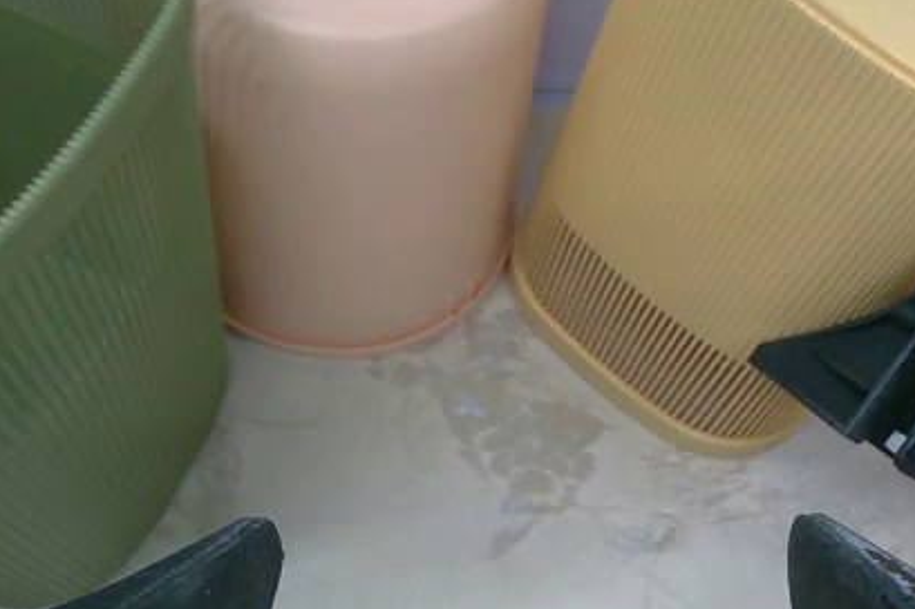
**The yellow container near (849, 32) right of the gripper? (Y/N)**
Y

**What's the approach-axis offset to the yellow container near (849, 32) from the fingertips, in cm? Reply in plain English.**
The forward distance from the fingertips along the gripper's axis to the yellow container near (849, 32) is 25.2 cm.

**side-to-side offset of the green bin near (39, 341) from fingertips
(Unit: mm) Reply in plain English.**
For the fingers to line up with the green bin near (39, 341), the hand should shift 157 mm left.

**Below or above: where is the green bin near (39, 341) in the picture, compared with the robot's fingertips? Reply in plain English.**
In the picture, the green bin near (39, 341) is above the robot's fingertips.

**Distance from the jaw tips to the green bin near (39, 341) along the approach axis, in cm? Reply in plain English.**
The fingertips would draw level with the green bin near (39, 341) after a forward move of 10.9 cm.

